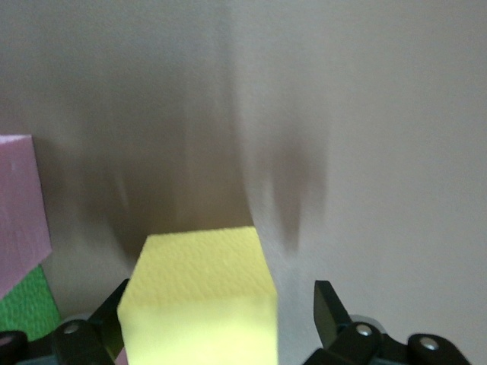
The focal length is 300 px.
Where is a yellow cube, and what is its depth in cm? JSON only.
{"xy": [202, 296], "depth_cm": 10.9}
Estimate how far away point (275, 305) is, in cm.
11.2
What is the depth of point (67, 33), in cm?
13.0
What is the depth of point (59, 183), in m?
0.149
